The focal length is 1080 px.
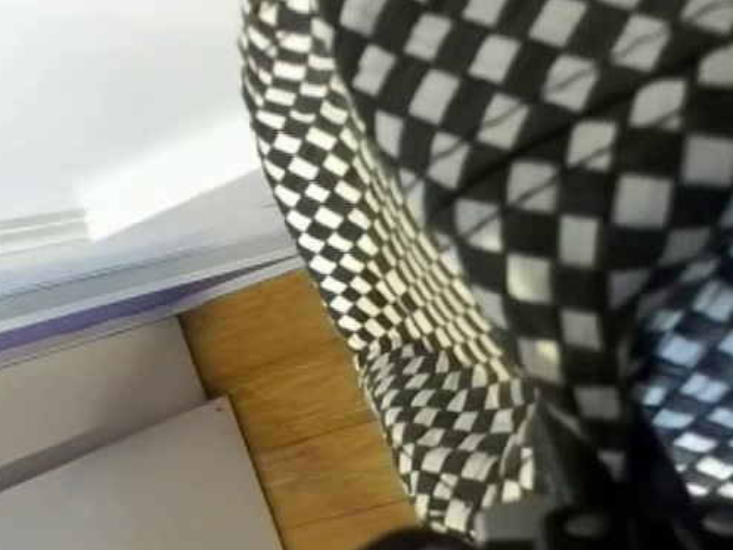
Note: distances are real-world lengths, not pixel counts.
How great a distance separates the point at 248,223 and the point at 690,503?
0.704m

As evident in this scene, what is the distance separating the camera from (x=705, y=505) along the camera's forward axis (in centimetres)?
13.1

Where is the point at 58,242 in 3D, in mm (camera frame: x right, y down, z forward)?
(-170, -17, 606)

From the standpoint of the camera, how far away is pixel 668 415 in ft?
0.565

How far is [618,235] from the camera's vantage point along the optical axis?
5.27 inches

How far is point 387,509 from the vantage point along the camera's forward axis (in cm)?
168.4

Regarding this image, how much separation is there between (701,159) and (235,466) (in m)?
1.640

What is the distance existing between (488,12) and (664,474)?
0.208ft

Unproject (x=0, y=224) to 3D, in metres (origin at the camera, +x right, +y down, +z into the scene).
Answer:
(-0.191, -0.025, 0.577)

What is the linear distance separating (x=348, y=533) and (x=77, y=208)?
3.959 ft

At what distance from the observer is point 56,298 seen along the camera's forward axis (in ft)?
2.480

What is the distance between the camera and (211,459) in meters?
1.675

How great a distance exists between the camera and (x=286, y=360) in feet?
5.660

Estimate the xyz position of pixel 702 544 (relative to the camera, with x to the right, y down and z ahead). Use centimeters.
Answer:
(3.8, 3.1, 12.1)

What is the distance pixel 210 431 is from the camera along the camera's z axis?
1696 millimetres

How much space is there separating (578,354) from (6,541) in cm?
129.6

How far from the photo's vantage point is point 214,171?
22.84 inches
